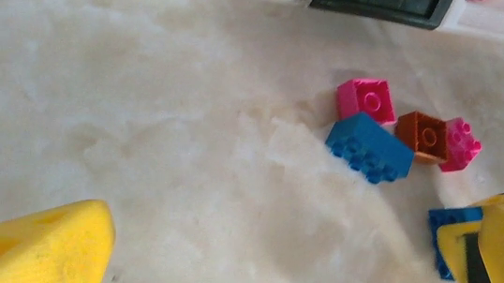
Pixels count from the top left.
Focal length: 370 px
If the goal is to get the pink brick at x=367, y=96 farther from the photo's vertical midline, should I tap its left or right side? left
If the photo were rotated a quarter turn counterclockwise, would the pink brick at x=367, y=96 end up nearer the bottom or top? top
